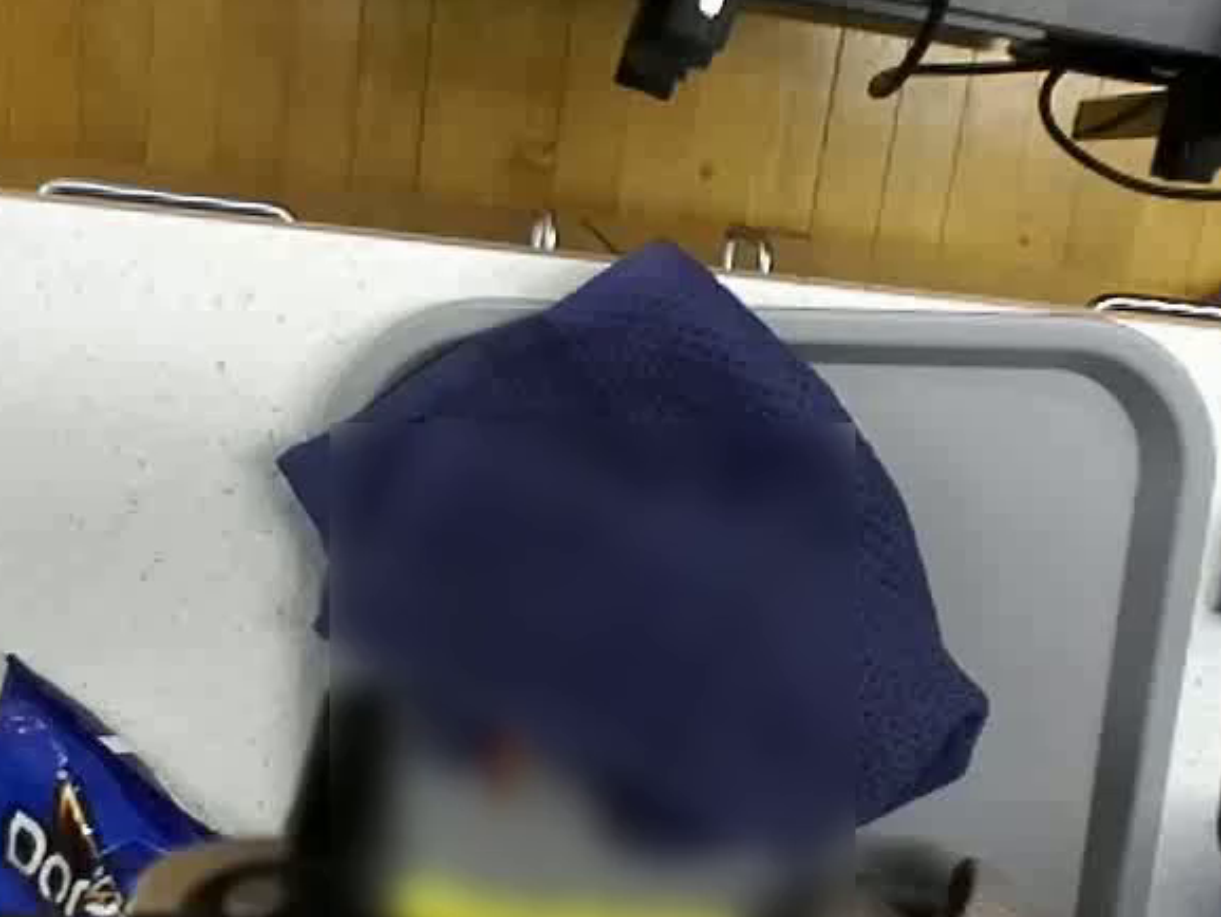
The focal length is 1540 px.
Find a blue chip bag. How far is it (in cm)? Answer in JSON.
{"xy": [72, 820], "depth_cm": 51.1}
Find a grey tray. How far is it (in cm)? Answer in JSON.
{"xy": [1029, 415], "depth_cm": 53.3}
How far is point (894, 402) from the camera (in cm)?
52.9
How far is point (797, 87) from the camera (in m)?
1.364
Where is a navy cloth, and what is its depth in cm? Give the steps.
Position in the image: (626, 588)
Edges: (490, 329), (752, 841)
Apparent size = sqrt((752 - 490)^2 + (841 - 329)^2) = 575 px
Physical size: about 18.6 cm
Depth = focal length * physical size / apparent size = 1540 * 18.6 / 575 = 49.8 cm
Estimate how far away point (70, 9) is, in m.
1.308
